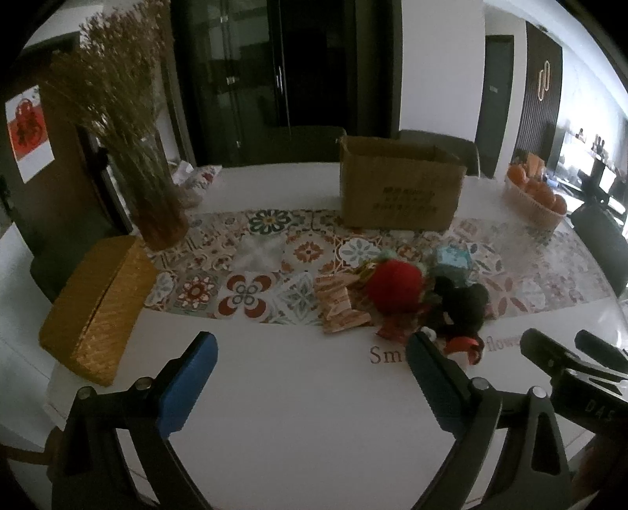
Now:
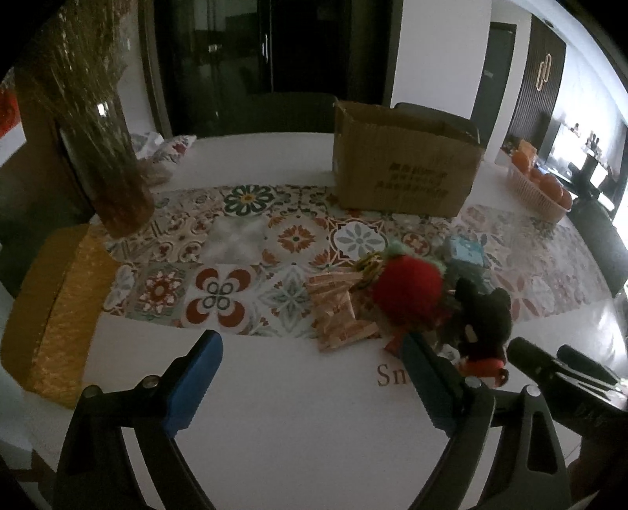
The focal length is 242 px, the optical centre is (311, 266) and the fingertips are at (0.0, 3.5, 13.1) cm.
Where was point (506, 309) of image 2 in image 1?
[479, 299]
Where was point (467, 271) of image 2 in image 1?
[452, 274]
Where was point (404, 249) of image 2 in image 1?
[392, 255]
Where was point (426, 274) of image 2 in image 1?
[409, 273]
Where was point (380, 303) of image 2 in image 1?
[374, 299]
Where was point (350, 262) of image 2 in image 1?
[351, 269]
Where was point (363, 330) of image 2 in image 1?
[358, 319]
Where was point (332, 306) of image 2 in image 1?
[333, 299]
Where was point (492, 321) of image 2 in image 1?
[466, 308]
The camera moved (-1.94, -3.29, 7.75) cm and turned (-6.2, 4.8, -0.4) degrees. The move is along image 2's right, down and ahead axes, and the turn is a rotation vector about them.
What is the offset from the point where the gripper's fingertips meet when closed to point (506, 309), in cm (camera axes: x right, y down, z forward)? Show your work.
Same point in image 1: (479, 299)
Lens distortion: too large to triangulate
Depth by eye ≈ 19.9 cm
Right of the camera ≈ 21.4 cm
Down from the camera ≈ 4.7 cm
From the fingertips = (right, down, depth) − fingertips = (21.4, 4.7, 19.9) − (0.0, 3.5, 13.1) = (21.4, 1.2, 6.8) cm
Between the fingers? no
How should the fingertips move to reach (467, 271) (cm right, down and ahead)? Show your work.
Same point in image 1: (452, 274)
Lens distortion: too large to triangulate
Depth by eye ≈ 28.6 cm
Right of the camera ≈ 21.8 cm
Down from the camera ≈ 0.7 cm
From the fingertips = (right, down, depth) − fingertips = (21.8, 0.7, 28.6) − (0.0, 3.5, 13.1) = (21.8, -2.8, 15.5) cm
Between the fingers? no
